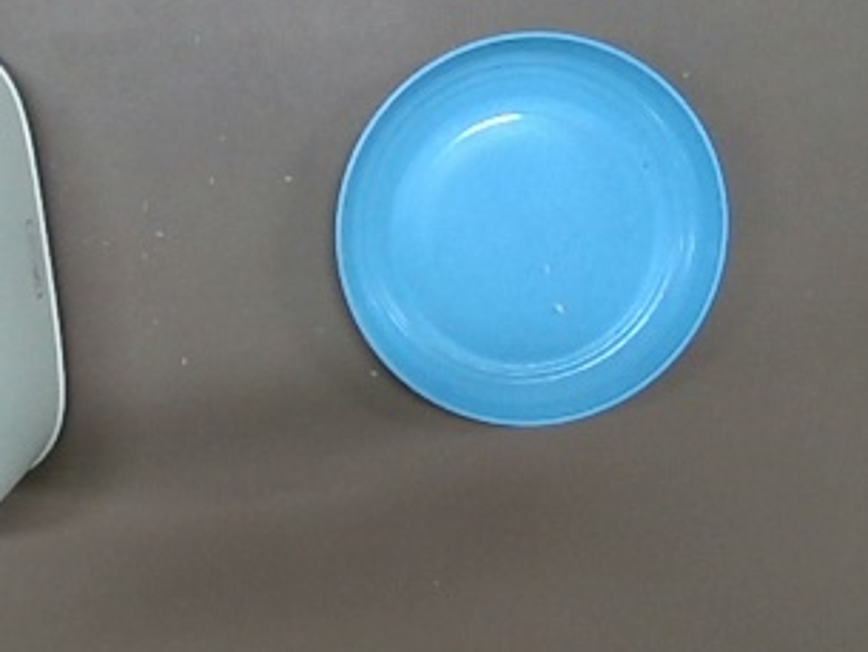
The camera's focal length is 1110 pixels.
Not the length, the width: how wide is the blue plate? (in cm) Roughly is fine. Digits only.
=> 20
